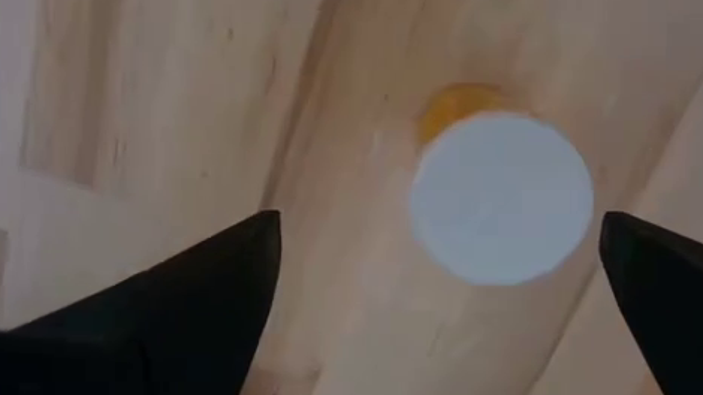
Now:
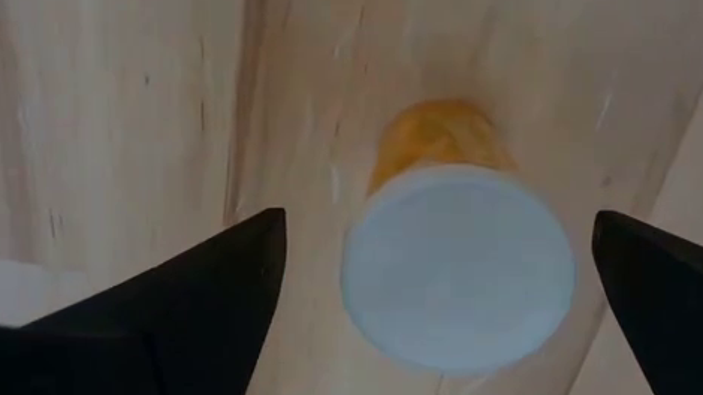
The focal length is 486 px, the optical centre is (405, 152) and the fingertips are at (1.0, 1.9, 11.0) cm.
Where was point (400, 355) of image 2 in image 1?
[446, 262]
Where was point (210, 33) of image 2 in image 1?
[292, 1]
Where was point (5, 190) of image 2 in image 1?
[80, 115]
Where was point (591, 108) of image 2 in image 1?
[597, 105]
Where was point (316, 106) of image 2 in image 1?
[370, 78]
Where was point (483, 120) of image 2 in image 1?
[510, 103]
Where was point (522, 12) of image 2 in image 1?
[552, 20]
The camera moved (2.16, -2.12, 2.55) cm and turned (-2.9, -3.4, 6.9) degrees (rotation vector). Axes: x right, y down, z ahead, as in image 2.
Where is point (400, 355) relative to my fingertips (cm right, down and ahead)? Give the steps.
Match in image 1: (446, 262)
Lens distortion: small
With the camera's turn undone = (446, 262) rotated by (2.9, 3.4, -6.9) degrees = (486, 230)
Shift in y = 230 - 355 = -125 px
Pixels from centre = 230 - 152 = 78 px
Depth = (focal length × move down - pixels from centre × move ahead) / shift = (486 × (-2.12) - 78 × 2.55) / (-125) = (-1030.32 - 198.9) / (-125) = -1229.22 / (-125) = 9.8 cm
Right of the camera = (x - centre x) × depth / focal length = (400 - 405) × 9.8 / 486 = -0.1 cm
Down from the camera = (y - centre y) × depth / focal length = (355 - 152) × 9.8 / 486 = 4.1 cm
From the fingertips = (right, down, depth) - fingertips = (-0.1, 4.1, 9.8) - (1.0, 1.9, 11.0) = (-1.1, 2.2, -1.2) cm
Between the fingers? maybe
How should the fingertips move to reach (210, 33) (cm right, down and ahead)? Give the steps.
Match in image 1: (292, 1)
Lens distortion: small
With the camera's turn undone = (292, 1) rotated by (2.9, 3.4, -6.9) degrees = (302, -11)
Shift in x = 302 - 210 = 92 px
Pixels from centre = 302 - 405 = -103 px
Depth = (focal length × move right - pixels from centre × move ahead) / shift = (486 × 2.16 - (-103) × 2.55) / 92 = (1049.76 - (-262.65)) / 92 = 1312.41 / 92 = 14.3 cm
Right of the camera = (x - centre x) × depth / focal length = (210 - 405) × 14.3 / 486 = -5.7 cm
Down from the camera = (y - centre y) × depth / focal length = (33 - 152) × 14.3 / 486 = -3.5 cm
From the fingertips = (right, down, depth) - fingertips = (-5.7, -3.5, 14.3) - (1.0, 1.9, 11.0) = (-6.7, -5.4, 3.3) cm
Between the fingers? no
